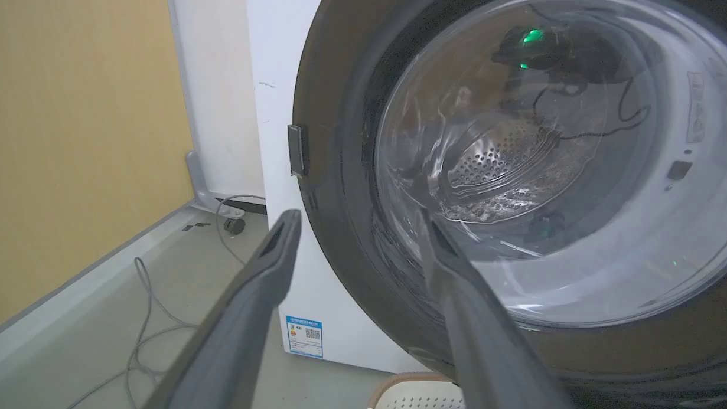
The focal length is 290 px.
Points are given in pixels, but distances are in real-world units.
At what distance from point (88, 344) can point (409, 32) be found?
0.876 m

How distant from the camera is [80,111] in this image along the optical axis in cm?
62.5

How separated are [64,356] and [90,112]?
1.790 feet

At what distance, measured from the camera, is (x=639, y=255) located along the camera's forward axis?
0.363 m

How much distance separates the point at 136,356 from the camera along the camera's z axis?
592mm

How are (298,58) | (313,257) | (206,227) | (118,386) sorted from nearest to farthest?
(298,58) < (313,257) < (118,386) < (206,227)

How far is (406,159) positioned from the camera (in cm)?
37.2

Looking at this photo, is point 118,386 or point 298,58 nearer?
point 298,58

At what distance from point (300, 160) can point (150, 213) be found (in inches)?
31.19

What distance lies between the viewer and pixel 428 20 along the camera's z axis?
0.925 ft

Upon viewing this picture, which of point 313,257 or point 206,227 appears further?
point 206,227

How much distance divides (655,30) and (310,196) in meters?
0.396

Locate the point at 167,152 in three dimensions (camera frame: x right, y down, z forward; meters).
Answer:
(-0.606, -0.160, 0.875)

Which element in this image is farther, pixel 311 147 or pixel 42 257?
pixel 42 257

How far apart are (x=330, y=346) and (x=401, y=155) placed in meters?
0.392

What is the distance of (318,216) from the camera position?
0.368 m

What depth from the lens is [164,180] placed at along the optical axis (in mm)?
885

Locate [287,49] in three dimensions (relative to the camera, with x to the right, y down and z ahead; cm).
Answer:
(-8.4, -17.0, 31.1)

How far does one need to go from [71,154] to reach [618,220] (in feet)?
3.387

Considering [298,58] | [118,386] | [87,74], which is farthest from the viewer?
[87,74]

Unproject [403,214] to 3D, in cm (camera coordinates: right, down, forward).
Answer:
(5.3, 1.4, 39.6)

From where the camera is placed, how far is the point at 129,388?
534 millimetres

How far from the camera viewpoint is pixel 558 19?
273 millimetres
